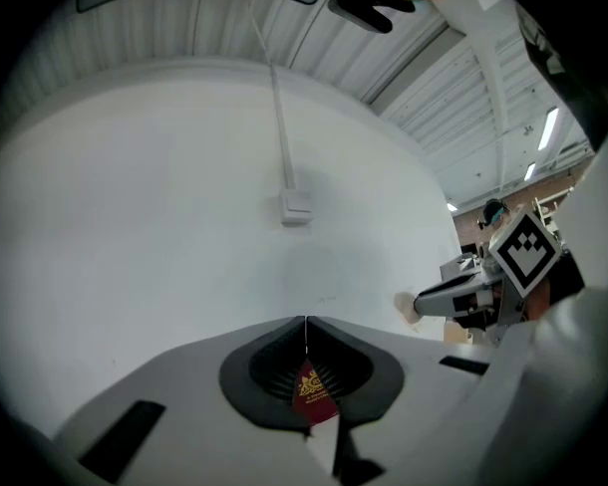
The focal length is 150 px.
1. In this photo, does pixel (341, 205) lie less than 40 centimetres from the point the shot was taken from? Write 1 for yes and 0 for no.
0
2. Distance of pixel (225, 232) relative to pixel (341, 205)?
roughly 37.6 centimetres
3. What's the depth to pixel (376, 199)?
It's roughly 61.3 centimetres from the lens.
4. pixel (378, 155) or pixel (237, 202) nearer to camera
Pixel (237, 202) sits closer.
5. i need the depth for pixel (192, 213)
30.4 centimetres or so.
